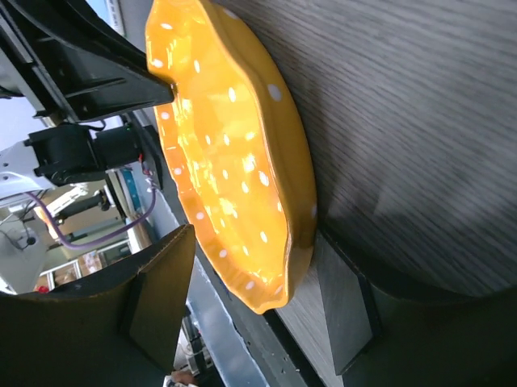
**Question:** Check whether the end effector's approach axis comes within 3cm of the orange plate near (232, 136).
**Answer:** Yes.

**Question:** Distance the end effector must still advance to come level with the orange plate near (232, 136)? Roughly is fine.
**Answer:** Around 6cm forward.

